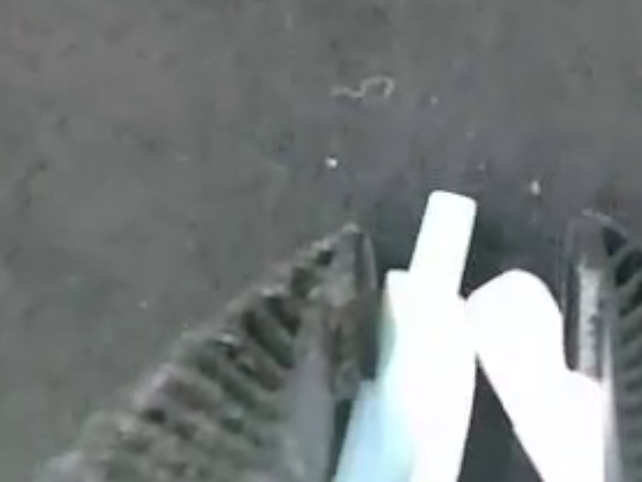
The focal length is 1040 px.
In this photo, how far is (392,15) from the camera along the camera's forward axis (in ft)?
0.455

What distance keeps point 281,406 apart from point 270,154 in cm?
4.6

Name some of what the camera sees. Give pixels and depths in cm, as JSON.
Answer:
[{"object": "pale blue-white plastic stick", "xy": [411, 422], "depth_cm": 12.9}]

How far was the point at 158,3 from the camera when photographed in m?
0.142

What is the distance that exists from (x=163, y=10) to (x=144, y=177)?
0.073 ft

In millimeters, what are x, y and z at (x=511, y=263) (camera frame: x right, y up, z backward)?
(25, -3, -139)

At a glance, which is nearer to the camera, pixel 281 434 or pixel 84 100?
pixel 281 434

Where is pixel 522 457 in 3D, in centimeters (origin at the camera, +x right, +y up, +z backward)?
(2.6, -2.8, -13.5)

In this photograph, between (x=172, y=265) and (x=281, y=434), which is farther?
(x=172, y=265)

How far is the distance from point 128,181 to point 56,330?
0.021 m

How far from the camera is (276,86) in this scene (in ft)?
0.462

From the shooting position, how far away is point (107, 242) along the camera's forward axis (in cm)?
14.4

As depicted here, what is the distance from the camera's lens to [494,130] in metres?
0.138

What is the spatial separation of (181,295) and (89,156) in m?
0.022

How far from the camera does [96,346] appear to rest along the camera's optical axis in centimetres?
14.5

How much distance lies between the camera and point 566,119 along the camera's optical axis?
13.7 centimetres

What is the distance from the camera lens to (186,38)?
141mm
